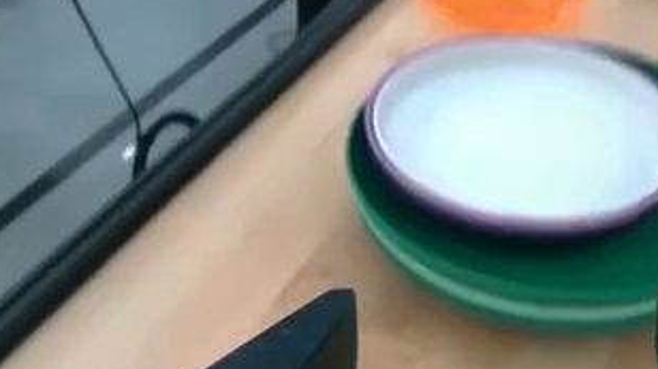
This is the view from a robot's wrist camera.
Q1. What is the depth value of the surface at (133, 43) in m?
A1. 2.44 m

Q2. How far is the surface at (199, 45) from me, looking through this camera in m?
A2. 2.39 m

Q3. Compare the surface at (255, 103) with the surface at (73, 67): which one is closer to the camera?
A3. The surface at (255, 103)

Q4. Find the depth of the surface at (323, 60). (Unit: m)
A4. 0.59 m

Q5. Say the depth of the surface at (161, 62). (Unit: m)
A5. 2.33 m

Q6. Let me know the depth of the surface at (342, 56). (Unit: m)
A6. 0.59 m

